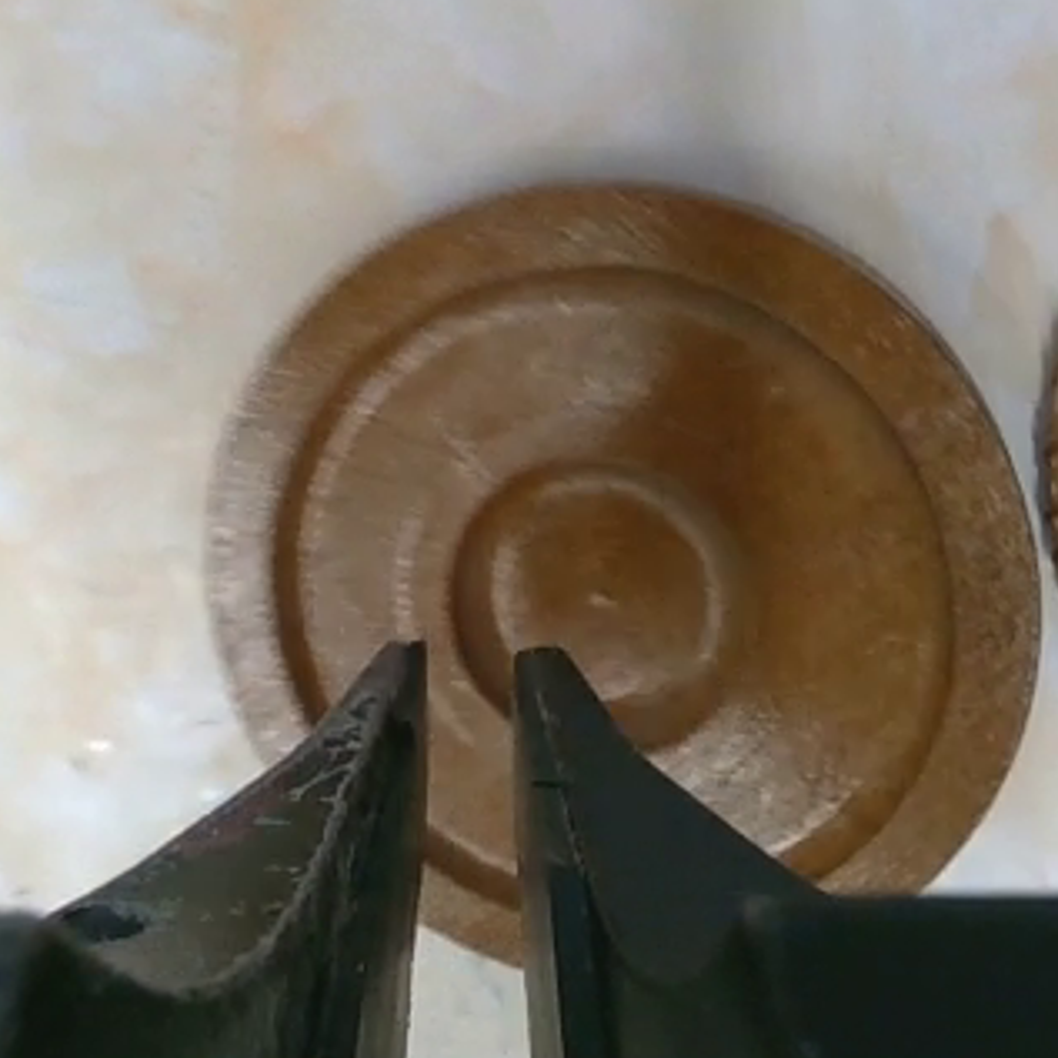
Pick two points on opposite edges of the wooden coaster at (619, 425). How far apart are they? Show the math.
True span ~ 11.1 cm
Edge pixels: (219, 630), (1017, 485)
Span in the image = sqrt((1017 - 219)**2 + (630 - 485)**2) = 811 px
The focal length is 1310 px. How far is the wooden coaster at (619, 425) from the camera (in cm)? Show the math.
Depth = focal length * true span / span in the image = 1310 * 11.1 / 811 = 17.9 cm
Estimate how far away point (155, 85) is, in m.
0.183
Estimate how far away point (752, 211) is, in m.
0.165
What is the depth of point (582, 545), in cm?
17.2
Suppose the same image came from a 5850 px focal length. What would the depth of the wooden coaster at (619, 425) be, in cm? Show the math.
Depth = focal length * true span / span in the image = 5850 * 11.1 / 811 = 80.1 cm
